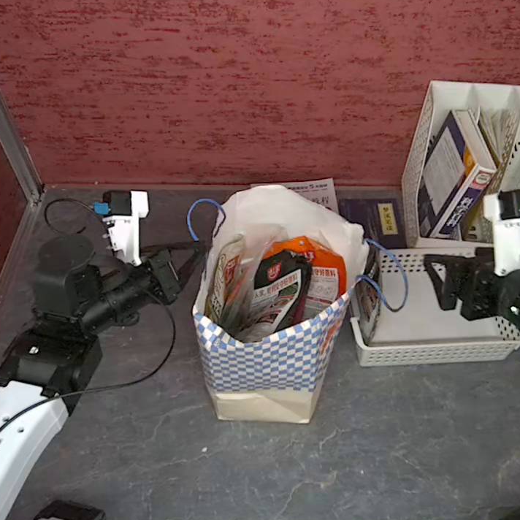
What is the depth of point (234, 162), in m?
1.215
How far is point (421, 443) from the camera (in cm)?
87.1
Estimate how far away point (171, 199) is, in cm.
121.8
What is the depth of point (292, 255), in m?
0.913
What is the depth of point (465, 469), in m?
0.847
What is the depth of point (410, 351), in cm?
92.2
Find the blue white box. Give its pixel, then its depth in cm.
(459, 166), 98.6 cm
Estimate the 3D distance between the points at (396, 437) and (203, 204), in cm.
51.4
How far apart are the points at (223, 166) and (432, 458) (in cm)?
73.7
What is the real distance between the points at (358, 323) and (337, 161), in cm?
43.6
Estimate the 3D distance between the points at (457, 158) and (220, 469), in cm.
69.2
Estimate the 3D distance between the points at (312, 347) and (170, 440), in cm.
31.8
